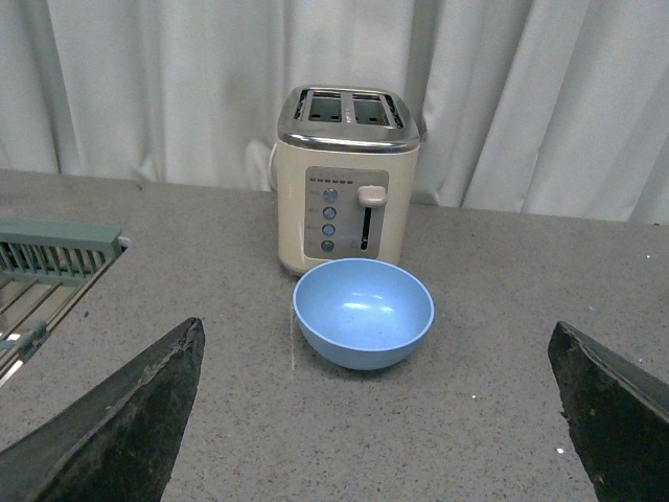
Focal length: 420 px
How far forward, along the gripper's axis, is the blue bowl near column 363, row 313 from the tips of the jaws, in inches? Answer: 11.4 inches more.
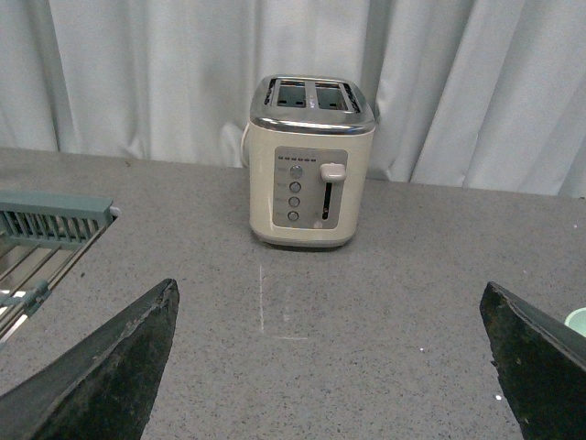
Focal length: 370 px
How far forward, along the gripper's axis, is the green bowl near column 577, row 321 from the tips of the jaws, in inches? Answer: 7.3 inches more.
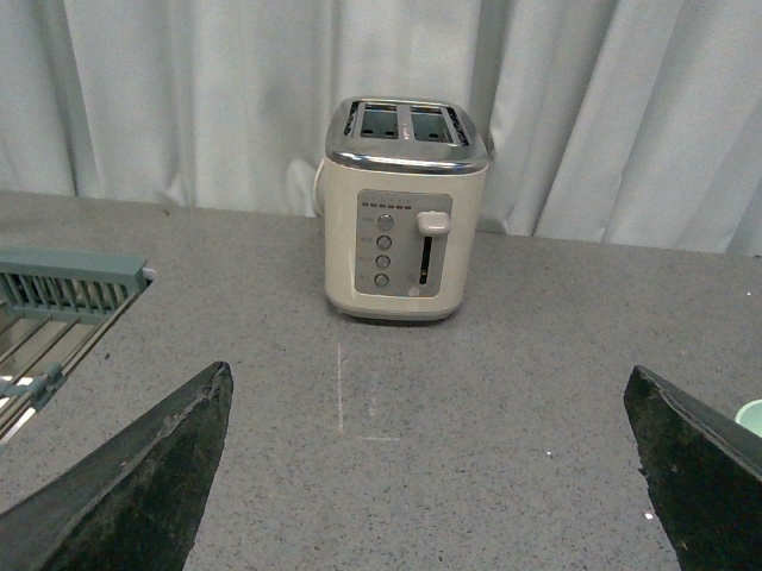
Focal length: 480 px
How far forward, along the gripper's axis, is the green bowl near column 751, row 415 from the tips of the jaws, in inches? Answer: 7.3 inches more.
